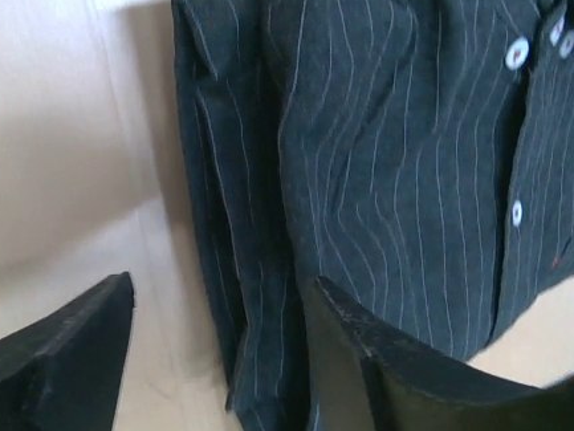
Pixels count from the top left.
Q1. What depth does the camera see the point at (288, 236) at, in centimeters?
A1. 18.5 centimeters.

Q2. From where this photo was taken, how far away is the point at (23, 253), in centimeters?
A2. 15.8 centimeters.

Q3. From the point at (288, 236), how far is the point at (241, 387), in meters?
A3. 0.066 meters.

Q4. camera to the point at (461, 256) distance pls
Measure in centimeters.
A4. 24.9 centimeters.

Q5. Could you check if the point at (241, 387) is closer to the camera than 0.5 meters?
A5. Yes.

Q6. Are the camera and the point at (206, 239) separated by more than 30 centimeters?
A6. No.

